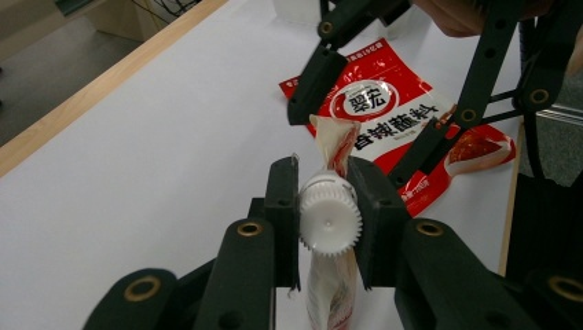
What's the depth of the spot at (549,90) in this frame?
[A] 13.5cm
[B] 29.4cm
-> [A]
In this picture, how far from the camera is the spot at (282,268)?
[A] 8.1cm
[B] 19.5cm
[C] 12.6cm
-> [A]
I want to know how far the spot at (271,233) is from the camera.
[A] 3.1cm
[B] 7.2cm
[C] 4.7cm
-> [B]
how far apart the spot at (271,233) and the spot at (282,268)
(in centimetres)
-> 1.5cm
